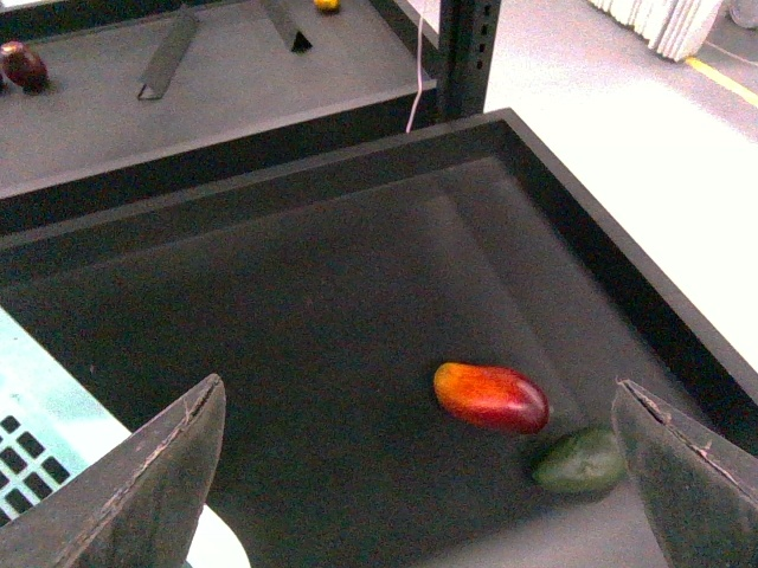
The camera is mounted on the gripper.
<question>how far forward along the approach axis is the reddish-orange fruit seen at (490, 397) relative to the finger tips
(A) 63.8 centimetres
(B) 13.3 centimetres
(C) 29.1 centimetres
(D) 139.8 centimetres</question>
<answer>(C)</answer>
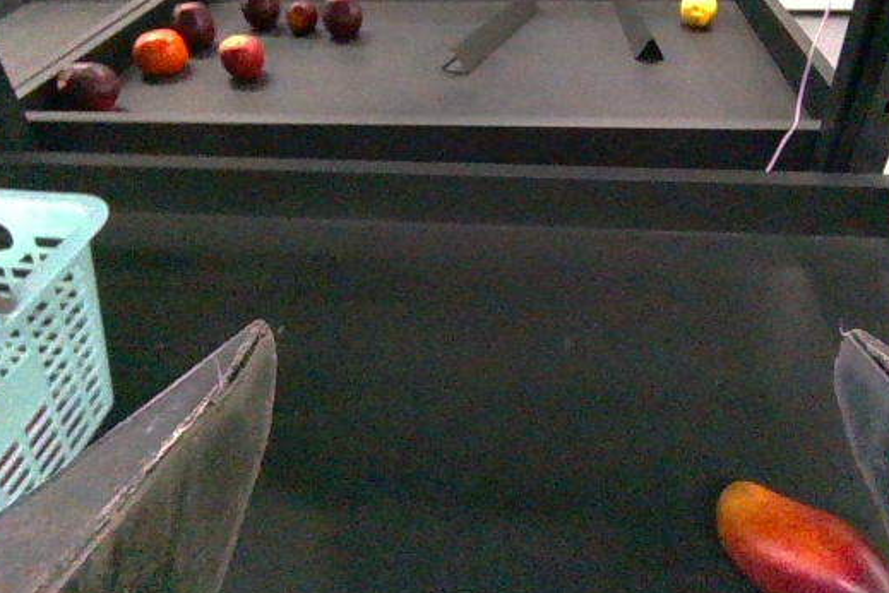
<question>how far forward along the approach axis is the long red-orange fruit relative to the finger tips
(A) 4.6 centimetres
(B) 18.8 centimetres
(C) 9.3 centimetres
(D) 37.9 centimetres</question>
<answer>(B)</answer>
